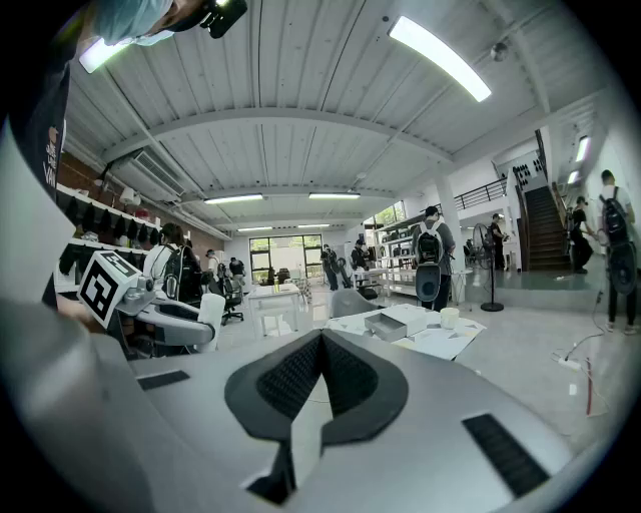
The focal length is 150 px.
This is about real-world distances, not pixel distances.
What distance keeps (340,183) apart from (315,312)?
307.8cm

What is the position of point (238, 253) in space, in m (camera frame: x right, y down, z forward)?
(-2.746, -0.023, 4.570)

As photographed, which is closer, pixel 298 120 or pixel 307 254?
pixel 298 120

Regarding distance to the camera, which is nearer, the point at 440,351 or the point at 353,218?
the point at 440,351

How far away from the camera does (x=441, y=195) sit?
2.564 m

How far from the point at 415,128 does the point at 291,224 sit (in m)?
4.050

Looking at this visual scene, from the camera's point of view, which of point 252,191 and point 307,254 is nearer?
point 252,191

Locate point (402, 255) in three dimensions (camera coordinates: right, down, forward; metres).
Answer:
(1.846, 0.030, 3.300)

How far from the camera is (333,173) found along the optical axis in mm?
2952

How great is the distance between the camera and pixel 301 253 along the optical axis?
15.940ft

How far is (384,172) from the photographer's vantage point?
2.971m

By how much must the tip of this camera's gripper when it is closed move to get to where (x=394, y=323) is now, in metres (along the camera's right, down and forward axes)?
(0.410, 0.335, 0.663)

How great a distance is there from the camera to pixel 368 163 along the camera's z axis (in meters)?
2.641

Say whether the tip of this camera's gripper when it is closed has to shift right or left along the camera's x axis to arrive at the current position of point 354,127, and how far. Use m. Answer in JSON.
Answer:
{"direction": "right", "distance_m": 0.401}

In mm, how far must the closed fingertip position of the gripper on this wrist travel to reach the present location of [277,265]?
4803

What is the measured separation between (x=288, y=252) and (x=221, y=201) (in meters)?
2.532

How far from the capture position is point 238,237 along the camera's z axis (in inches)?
180.97

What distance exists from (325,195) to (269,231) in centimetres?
240.9

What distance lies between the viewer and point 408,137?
5.850 ft

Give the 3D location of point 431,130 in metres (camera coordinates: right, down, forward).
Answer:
(1.676, -1.924, 1.645)

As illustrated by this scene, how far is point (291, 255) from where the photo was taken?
4.788 m

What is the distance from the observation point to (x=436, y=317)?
0.781 m

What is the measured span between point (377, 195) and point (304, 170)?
6.851 feet

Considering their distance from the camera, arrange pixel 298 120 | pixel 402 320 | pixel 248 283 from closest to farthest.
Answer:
pixel 402 320, pixel 298 120, pixel 248 283

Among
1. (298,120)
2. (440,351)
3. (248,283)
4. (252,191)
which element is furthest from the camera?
(248,283)

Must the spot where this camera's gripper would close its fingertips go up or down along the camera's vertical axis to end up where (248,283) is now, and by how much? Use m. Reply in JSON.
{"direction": "down", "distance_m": 0.872}

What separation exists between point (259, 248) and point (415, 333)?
15.447 feet
